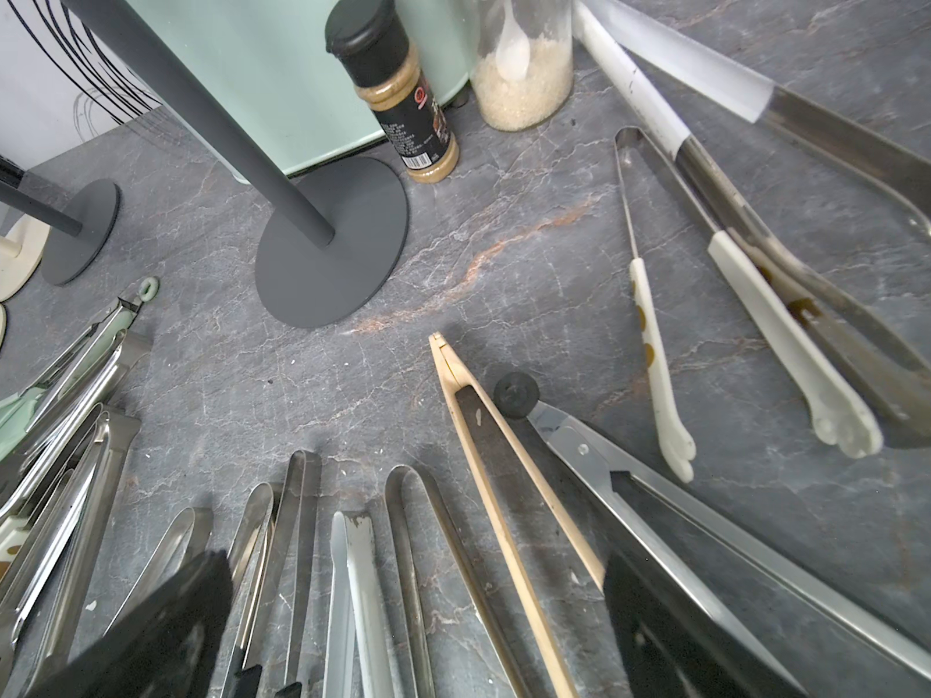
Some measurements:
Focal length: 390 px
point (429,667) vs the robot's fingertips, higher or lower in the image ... Lower.
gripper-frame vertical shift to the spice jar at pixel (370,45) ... 12.7 cm up.
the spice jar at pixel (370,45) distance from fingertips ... 21.7 cm.
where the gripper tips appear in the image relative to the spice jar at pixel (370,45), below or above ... Below.
